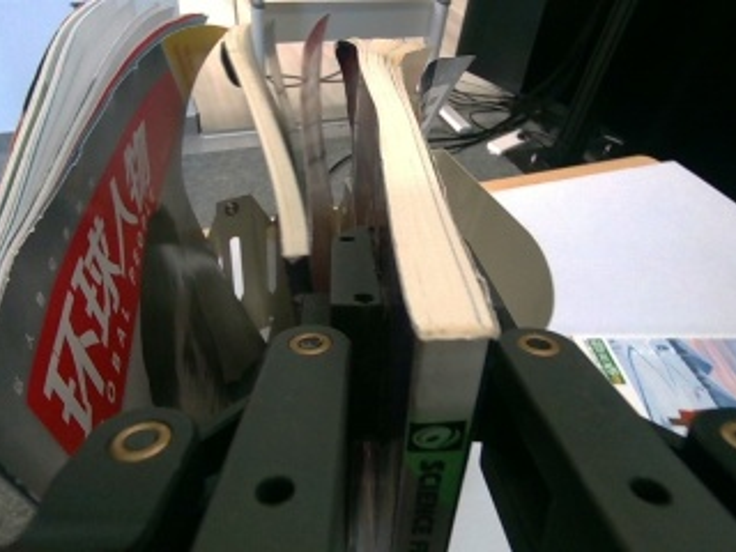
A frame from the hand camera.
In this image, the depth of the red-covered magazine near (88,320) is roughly 5 inches.
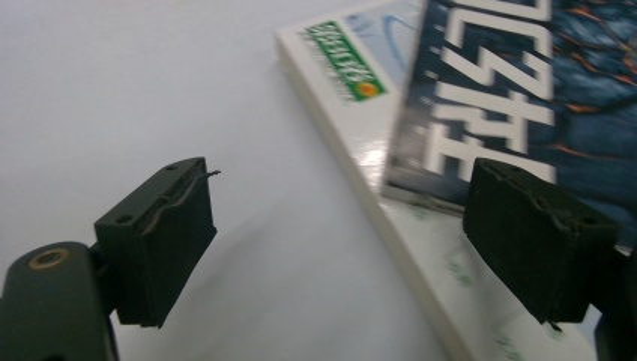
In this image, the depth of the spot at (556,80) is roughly 5 inches.
